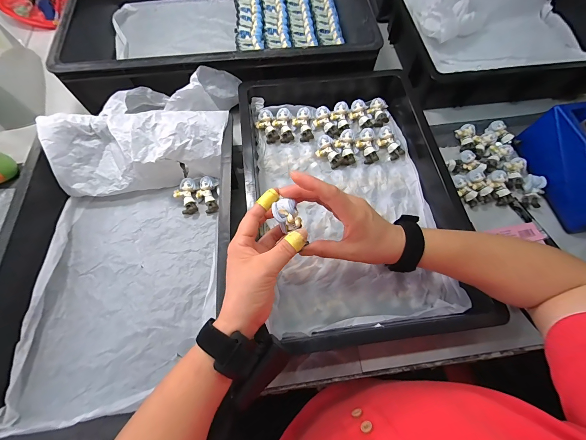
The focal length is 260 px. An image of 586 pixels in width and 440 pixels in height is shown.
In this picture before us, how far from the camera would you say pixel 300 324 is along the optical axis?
363 millimetres

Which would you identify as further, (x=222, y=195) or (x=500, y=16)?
(x=500, y=16)

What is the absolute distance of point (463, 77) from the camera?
0.48 metres

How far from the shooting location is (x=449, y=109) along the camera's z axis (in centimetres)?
54.7

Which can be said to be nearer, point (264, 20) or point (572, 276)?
point (572, 276)

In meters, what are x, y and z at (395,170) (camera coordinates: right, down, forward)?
(0.183, -0.088, 0.467)

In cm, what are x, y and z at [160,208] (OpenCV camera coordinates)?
(-22.7, -2.0, 44.7)

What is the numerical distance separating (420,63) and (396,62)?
10.6cm

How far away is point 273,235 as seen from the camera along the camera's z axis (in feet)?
1.03

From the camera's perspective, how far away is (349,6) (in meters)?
0.55

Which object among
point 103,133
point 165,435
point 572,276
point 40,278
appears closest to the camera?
point 165,435

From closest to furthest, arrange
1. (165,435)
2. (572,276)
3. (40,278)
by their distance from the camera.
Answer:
(165,435)
(572,276)
(40,278)

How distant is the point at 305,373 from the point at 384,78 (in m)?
0.53

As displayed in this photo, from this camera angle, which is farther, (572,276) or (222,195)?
(222,195)

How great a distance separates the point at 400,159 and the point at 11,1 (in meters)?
0.96

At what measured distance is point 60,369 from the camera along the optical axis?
1.198 feet

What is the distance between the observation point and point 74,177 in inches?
16.49

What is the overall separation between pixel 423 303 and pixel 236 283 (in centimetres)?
28.1

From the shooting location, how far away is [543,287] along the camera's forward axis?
0.894 ft

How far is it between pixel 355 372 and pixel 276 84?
0.50 metres

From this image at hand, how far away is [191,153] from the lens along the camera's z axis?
0.41 m

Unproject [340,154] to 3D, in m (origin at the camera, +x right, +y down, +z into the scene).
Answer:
(0.085, -0.117, 0.470)

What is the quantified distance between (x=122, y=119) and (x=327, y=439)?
0.51 m
